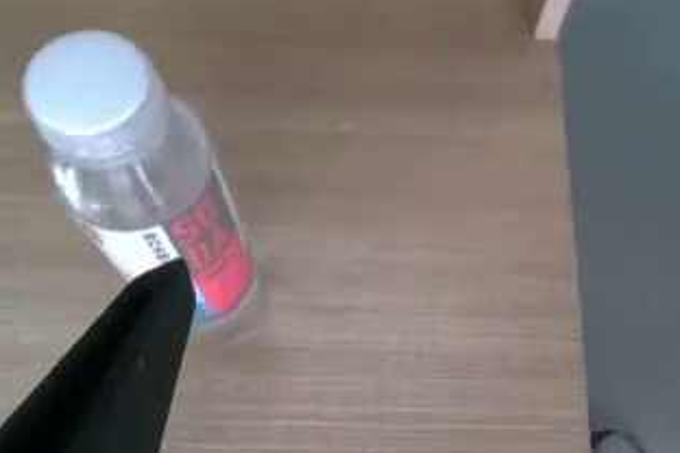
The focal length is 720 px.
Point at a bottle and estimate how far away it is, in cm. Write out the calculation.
Location: (138, 184)
Opposite edges: (67, 207), (211, 151)
Apparent span = √((211 − 67)² + (207 − 151)²) = 155 px
True span ≈ 5.3 cm
Distance = focal length × true span ÷ apparent span = 720 × 5.3 ÷ 155 = 24.6 cm
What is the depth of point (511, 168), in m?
0.444
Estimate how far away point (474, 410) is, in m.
0.388
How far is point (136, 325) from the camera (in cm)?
10.1
